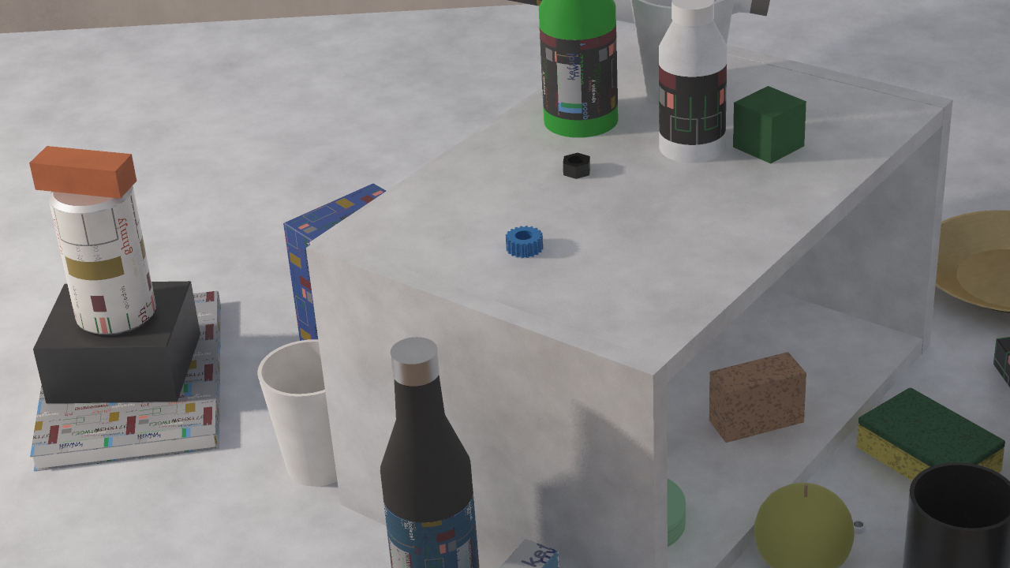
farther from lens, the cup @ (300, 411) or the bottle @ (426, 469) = cup
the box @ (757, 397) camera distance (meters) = 1.3
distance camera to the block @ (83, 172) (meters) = 1.4
